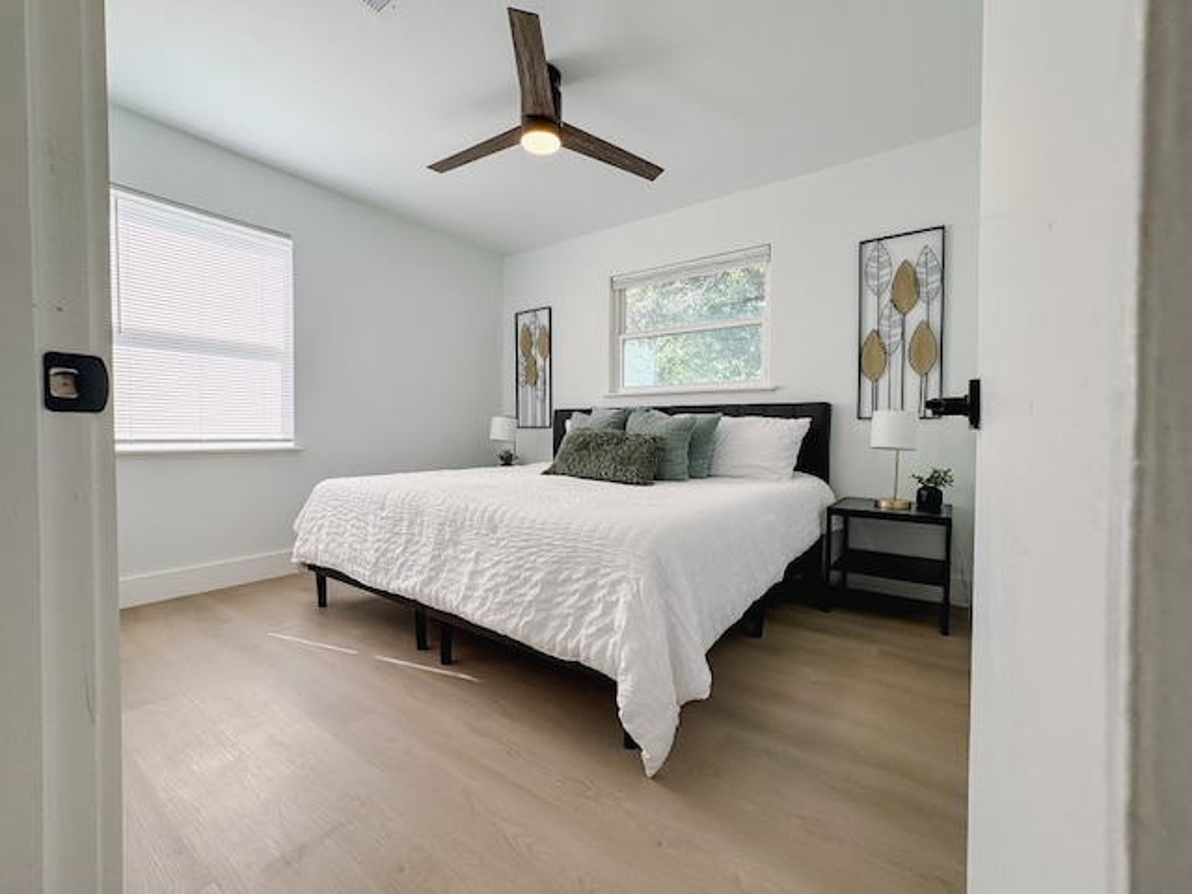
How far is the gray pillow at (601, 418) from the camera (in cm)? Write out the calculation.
Edge pixels: (569, 419), (627, 419)
Physical span: about 38.6 cm
Span in the image = 627 - 569 = 58 px
Focal length: about 490 px
Depth = focal length * physical span / span in the image = 490 * 38.6 / 58 = 326.1 cm
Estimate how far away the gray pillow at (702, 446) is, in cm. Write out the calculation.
Edge pixels: (707, 413), (700, 479)
Physical span: about 39.7 cm
Span in the image = sqrt((707 - 700)^2 + (479 - 413)^2) = 66 px
Depth = focal length * physical span / span in the image = 490 * 39.7 / 66 = 294.7 cm
